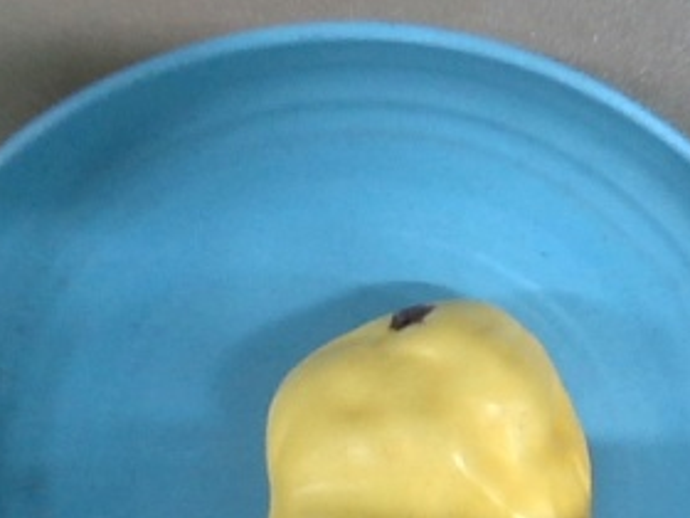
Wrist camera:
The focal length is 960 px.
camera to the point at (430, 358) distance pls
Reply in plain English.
Along the camera's viewing axis, the point at (430, 358) is 159mm out.
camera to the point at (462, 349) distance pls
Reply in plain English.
Along the camera's viewing axis, the point at (462, 349) is 160mm out.
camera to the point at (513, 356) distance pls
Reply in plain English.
Along the camera's viewing axis, the point at (513, 356) is 163mm out.
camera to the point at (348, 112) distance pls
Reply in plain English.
Along the camera's viewing axis, the point at (348, 112) is 178mm out.
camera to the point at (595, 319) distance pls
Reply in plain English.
Along the camera's viewing axis, the point at (595, 319) is 183mm out.
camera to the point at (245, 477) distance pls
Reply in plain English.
Along the camera's viewing axis, the point at (245, 477) is 197mm out.
